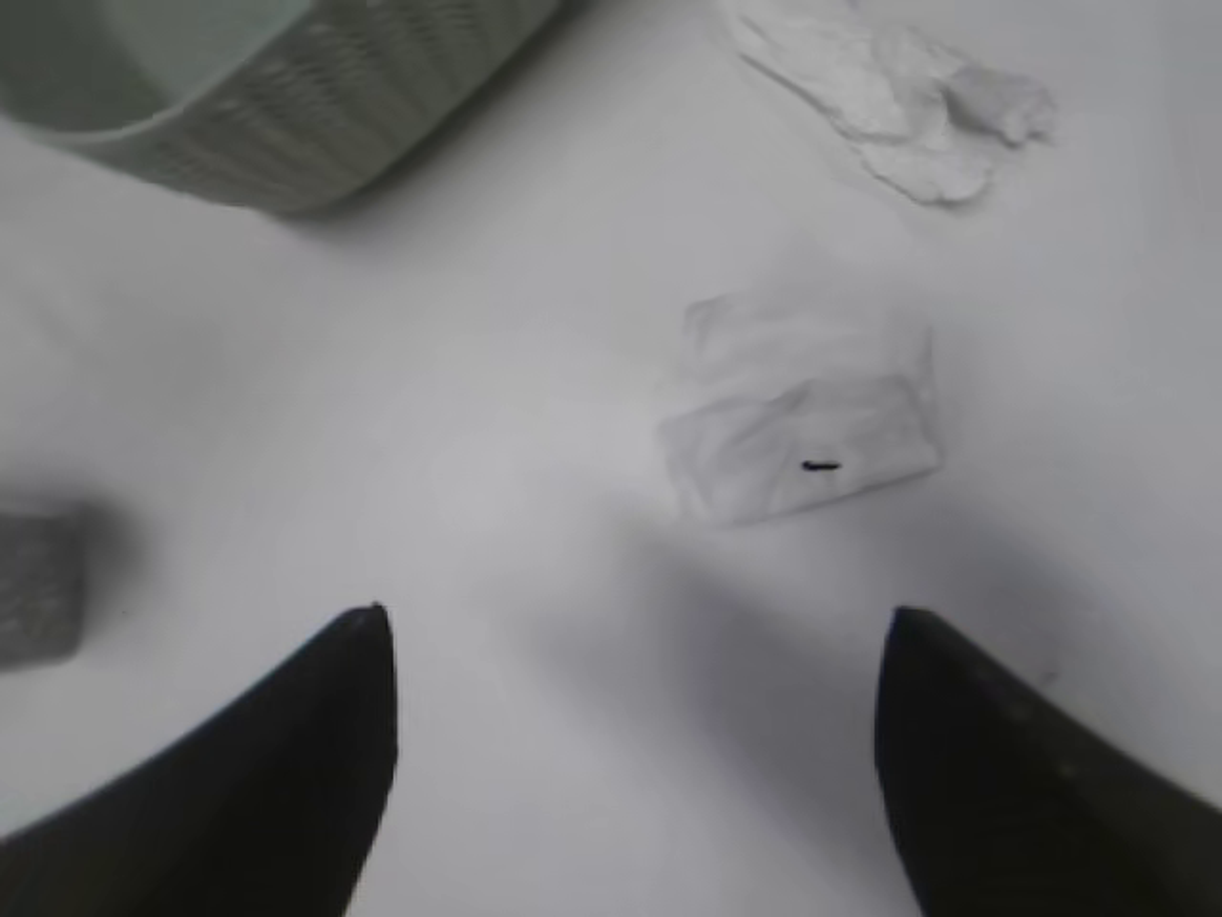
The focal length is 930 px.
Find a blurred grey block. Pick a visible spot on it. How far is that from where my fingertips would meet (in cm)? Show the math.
Where the fingertips would meet: at (634, 685), depth ≈ 12.0 cm
Blurred grey block: at (37, 583), depth ≈ 22.9 cm
Ahead = object depth - fingertip depth = 22.9 - 12.0 = 10.9 cm
Right of the fingertips ≈ -14.3 cm
Down from the fingertips ≈ 0.4 cm
Total distance = √(ahead² + right² + down²) = √(10.9² + (-14.3)² + 0.4²) = 18.0 cm
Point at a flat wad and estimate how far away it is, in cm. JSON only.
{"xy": [802, 411], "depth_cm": 23.4}
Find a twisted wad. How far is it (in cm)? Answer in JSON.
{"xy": [894, 98], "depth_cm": 24.0}
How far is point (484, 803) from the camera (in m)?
0.225
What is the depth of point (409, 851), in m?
0.225
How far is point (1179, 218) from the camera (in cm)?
23.7
